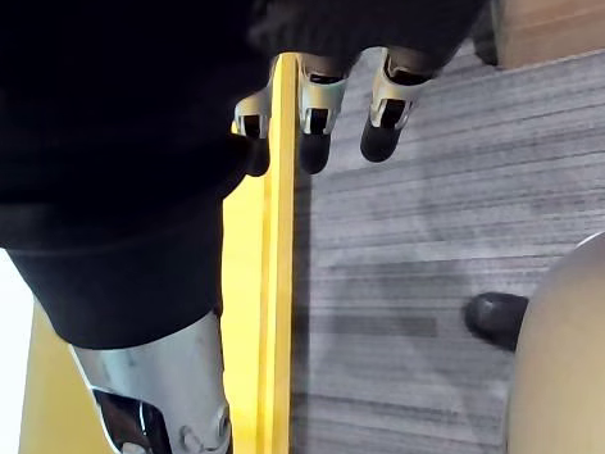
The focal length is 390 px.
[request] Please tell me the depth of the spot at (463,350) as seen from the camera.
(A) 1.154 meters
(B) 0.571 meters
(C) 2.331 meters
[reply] B
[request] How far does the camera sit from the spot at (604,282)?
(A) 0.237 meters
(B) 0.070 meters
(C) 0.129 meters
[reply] C
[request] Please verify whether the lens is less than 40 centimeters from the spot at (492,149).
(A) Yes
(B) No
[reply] B
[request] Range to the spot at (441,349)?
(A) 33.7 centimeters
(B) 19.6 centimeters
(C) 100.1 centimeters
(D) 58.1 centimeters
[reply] D
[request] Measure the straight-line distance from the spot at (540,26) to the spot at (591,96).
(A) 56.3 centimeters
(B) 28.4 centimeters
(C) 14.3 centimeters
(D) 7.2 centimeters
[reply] C
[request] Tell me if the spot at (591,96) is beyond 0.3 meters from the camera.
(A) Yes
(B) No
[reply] A
